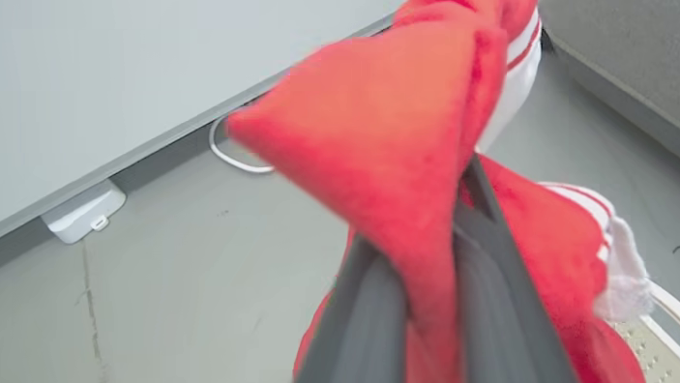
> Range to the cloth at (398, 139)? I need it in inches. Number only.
2.8
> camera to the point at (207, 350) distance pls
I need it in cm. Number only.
58.6
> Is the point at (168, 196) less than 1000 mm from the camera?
Yes
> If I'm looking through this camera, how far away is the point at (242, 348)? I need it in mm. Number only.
574
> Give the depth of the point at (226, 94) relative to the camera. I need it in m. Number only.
0.686
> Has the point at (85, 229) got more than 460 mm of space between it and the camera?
Yes
